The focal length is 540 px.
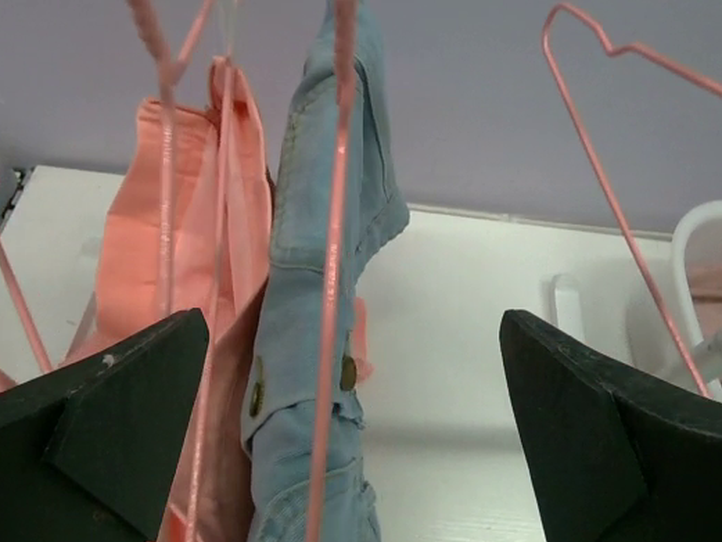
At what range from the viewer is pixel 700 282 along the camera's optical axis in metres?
0.562

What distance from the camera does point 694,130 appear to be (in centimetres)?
54.7

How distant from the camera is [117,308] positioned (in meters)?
0.338

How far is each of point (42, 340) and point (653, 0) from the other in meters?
0.643

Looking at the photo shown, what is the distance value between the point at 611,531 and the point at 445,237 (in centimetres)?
58.6

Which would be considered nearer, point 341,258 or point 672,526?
point 672,526

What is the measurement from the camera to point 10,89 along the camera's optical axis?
22.15 inches

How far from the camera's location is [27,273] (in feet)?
1.925

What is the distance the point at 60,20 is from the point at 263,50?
0.183m

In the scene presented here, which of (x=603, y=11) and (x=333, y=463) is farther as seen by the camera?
(x=603, y=11)

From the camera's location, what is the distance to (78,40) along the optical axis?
0.506 metres

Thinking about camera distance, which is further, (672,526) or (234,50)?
(234,50)

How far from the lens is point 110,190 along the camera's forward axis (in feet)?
2.130

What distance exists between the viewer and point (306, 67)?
1.061ft

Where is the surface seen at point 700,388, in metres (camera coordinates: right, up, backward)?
(0.228, -0.079, -0.356)

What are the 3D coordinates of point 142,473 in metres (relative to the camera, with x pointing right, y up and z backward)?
(-0.045, -0.041, -0.112)

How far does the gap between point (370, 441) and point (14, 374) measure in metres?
0.353
